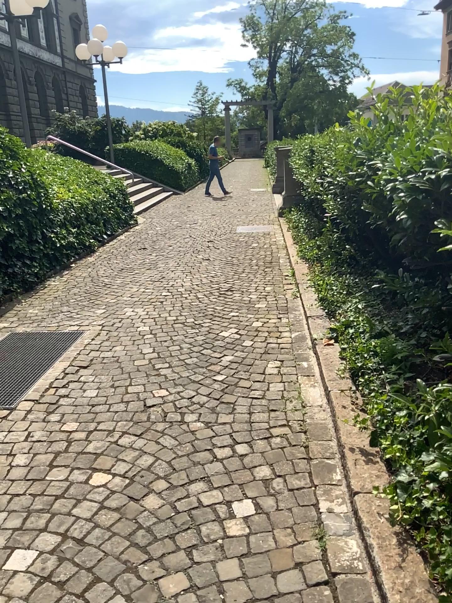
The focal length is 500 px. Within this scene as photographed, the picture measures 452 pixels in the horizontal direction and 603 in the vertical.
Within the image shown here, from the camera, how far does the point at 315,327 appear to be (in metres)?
3.97

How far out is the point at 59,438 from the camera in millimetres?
2633

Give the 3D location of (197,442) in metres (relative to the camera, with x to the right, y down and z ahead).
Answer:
(-0.14, 0.76, 2.56)

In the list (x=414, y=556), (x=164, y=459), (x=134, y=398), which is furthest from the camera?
(x=134, y=398)

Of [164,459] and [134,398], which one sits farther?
[134,398]

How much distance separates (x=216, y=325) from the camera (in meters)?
4.16

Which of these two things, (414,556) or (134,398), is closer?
(414,556)

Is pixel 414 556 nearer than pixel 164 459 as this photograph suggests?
Yes

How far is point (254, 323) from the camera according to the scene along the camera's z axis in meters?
4.17

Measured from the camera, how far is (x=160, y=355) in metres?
3.62

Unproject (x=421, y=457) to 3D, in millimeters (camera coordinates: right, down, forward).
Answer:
(769, 635, 1961)

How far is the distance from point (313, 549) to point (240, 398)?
3.93 ft

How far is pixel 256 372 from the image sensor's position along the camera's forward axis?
10.9ft

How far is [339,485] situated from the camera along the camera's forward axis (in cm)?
216

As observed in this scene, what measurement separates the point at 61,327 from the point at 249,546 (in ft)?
9.23

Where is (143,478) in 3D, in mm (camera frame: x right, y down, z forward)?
(-375, 843, 2303)

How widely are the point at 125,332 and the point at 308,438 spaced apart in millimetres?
2007

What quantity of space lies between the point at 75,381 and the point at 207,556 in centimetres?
171

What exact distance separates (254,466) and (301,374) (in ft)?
3.22

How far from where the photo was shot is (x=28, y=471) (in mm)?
2379

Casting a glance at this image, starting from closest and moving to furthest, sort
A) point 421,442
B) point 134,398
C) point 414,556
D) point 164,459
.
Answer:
point 414,556 → point 421,442 → point 164,459 → point 134,398

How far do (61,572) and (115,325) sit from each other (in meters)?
2.55

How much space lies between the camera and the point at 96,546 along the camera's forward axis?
1912mm
